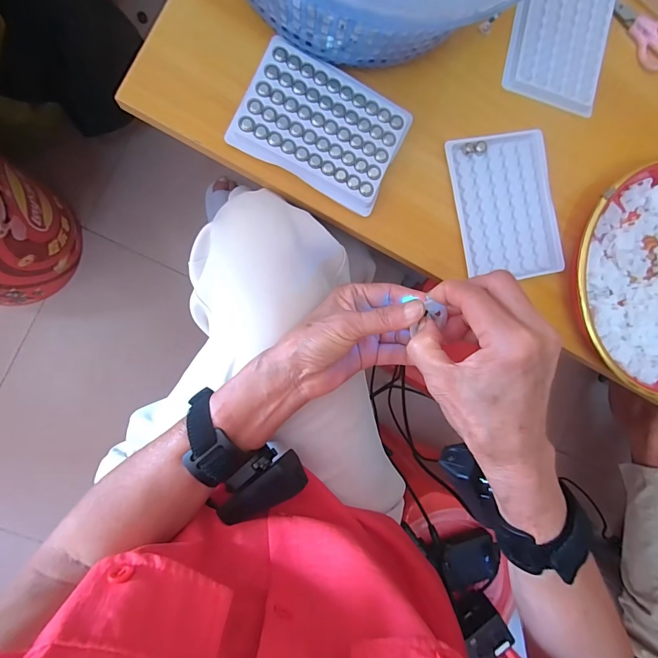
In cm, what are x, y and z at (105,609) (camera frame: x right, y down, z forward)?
(-10.2, 12.7, 16.6)

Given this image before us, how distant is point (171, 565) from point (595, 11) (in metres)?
0.546

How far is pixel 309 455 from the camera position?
323 millimetres

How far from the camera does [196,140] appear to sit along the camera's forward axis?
283 mm

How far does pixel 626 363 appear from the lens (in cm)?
33.8

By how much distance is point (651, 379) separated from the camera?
0.343m

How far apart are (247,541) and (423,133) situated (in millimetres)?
365

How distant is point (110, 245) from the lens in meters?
0.735

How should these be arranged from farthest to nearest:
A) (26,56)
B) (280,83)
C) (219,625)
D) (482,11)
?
(26,56) > (280,83) > (482,11) > (219,625)

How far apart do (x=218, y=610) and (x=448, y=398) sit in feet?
0.553

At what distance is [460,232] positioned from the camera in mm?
317

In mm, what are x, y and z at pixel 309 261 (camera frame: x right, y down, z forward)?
(-15, -54, 289)

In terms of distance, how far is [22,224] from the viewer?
0.548 meters

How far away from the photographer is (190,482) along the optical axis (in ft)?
0.858

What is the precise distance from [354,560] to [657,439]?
606 mm

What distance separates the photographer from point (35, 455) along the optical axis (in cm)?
74.4

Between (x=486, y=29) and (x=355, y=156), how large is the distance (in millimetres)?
175

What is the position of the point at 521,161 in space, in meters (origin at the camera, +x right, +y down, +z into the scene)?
(0.174, -0.151, 0.330)

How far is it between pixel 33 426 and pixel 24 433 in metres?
0.019

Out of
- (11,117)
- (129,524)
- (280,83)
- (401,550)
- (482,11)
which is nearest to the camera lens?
(482,11)

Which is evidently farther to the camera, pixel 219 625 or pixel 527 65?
pixel 527 65

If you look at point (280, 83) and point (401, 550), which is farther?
point (401, 550)

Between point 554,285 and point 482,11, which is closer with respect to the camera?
point 482,11
